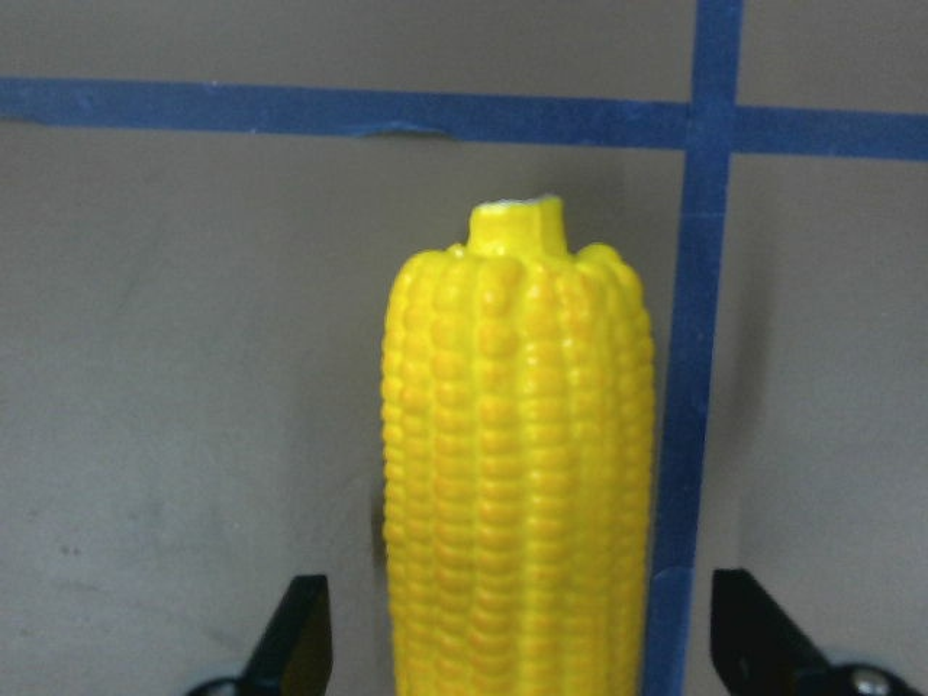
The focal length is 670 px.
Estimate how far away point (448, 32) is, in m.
0.139
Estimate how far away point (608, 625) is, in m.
0.118
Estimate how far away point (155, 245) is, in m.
0.146
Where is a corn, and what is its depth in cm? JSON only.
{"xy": [519, 348], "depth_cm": 10.6}
